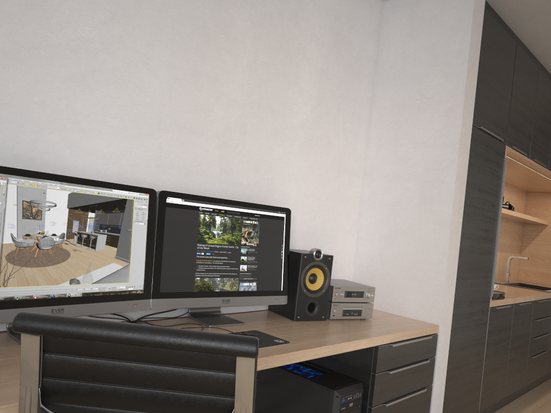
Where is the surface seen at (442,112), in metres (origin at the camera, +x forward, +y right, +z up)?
(2.73, 0.96, 0.54)

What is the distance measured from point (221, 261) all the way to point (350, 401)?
84 centimetres

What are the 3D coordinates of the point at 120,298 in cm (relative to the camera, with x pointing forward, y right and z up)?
(171, -56, -33)

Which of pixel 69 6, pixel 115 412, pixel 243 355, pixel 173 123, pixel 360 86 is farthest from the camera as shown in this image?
pixel 360 86

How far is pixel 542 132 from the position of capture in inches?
148

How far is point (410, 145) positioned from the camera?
285cm

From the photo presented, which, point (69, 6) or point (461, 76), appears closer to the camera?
point (69, 6)

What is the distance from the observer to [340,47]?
279cm

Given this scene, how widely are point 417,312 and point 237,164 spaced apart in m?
1.35

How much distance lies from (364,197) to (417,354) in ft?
3.33

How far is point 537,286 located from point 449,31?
336cm

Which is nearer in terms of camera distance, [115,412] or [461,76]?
[115,412]

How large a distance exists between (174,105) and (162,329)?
1.30 metres

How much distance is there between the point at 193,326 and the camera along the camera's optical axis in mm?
1953

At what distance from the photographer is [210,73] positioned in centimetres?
212

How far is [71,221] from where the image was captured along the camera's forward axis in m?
1.57

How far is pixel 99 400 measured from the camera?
97cm

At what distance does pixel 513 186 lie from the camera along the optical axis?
512 cm

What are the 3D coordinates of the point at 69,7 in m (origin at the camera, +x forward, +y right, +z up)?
(1.66, -0.72, 0.69)

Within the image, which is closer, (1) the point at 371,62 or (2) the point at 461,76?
(2) the point at 461,76

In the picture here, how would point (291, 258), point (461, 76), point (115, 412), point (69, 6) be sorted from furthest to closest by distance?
1. point (461, 76)
2. point (291, 258)
3. point (69, 6)
4. point (115, 412)

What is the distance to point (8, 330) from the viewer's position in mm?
1546

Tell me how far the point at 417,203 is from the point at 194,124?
1414mm
